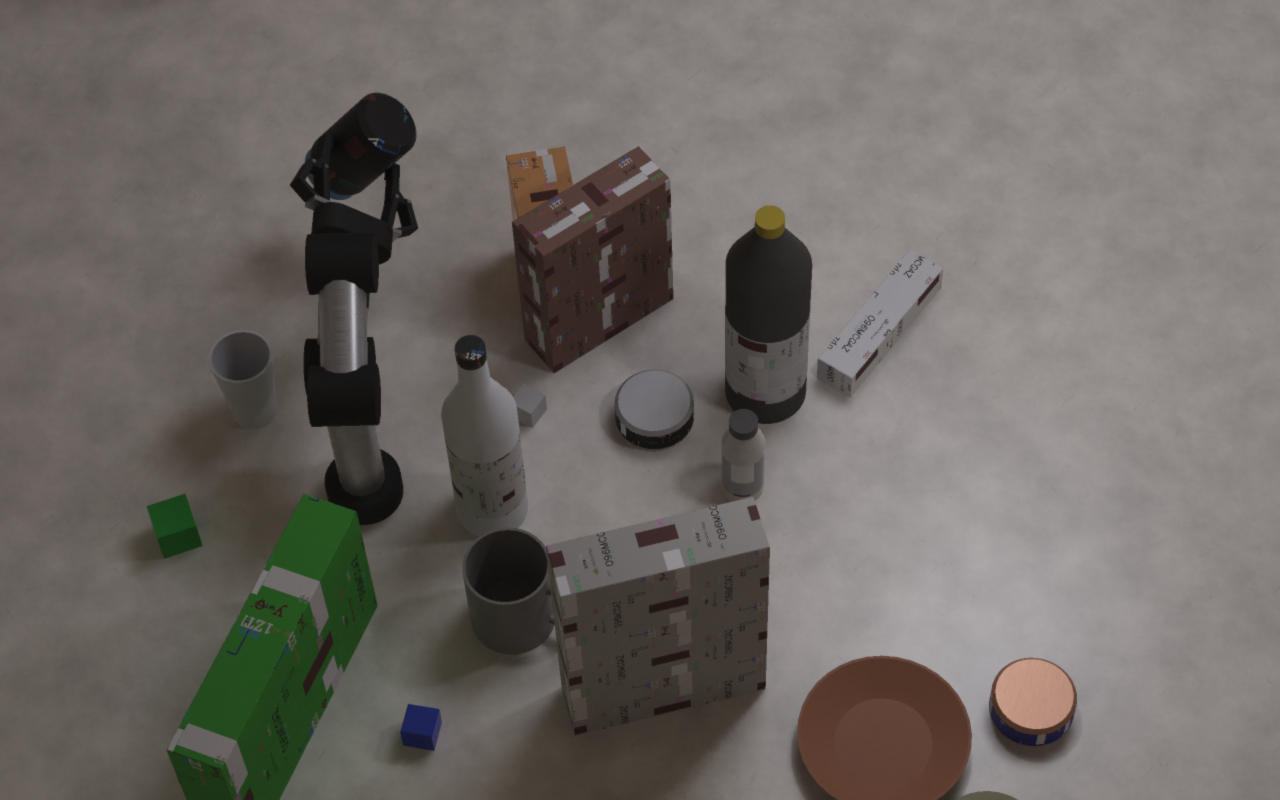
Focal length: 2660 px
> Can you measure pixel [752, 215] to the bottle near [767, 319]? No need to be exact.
Best guess: 0.3 m.
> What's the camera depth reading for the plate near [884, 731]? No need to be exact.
2.7 m or so.
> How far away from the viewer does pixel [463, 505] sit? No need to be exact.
2.8 m or so.
